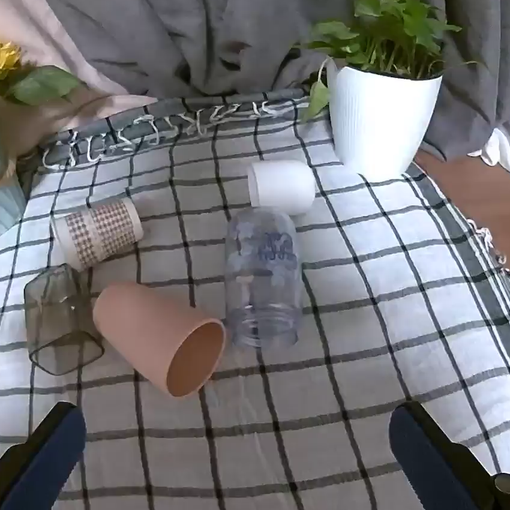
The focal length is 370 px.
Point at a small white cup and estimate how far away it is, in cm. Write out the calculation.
Pixel: (282, 185)
Edge pixels: (248, 188), (315, 188)
Size in the image = 315 - 248 = 67 px
Real size ≈ 7.0 cm
Depth = focal length × real size / size in the image = 370 × 7.0 / 67 = 38.7 cm
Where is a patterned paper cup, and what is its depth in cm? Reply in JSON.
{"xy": [102, 231], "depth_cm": 36.8}
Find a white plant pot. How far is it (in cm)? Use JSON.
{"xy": [379, 114], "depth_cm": 34.7}
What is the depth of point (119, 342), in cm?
29.6
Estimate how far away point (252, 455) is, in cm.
27.8
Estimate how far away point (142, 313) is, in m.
0.288
